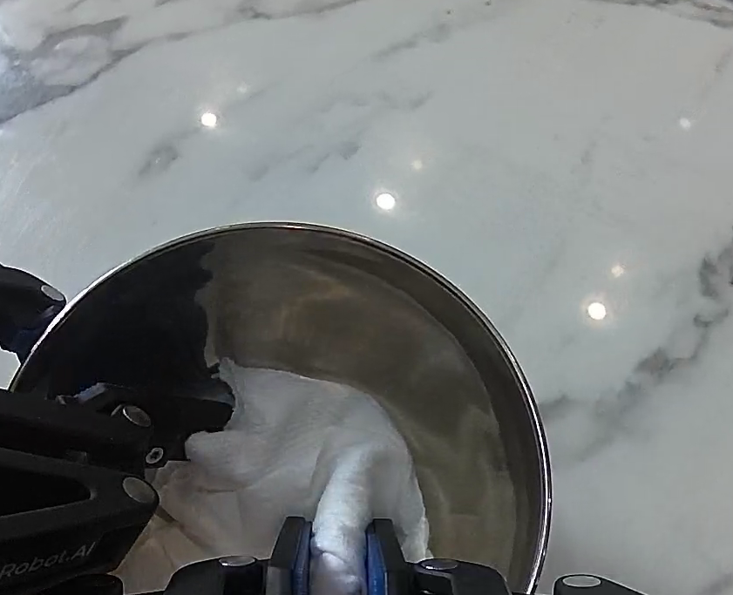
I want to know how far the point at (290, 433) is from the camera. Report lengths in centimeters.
15.1 cm
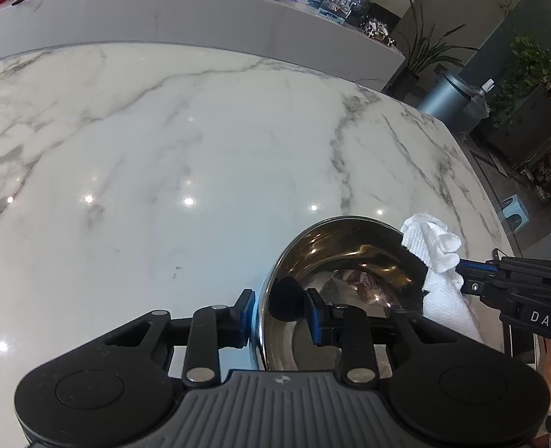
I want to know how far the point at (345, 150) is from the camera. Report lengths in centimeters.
29.9 cm
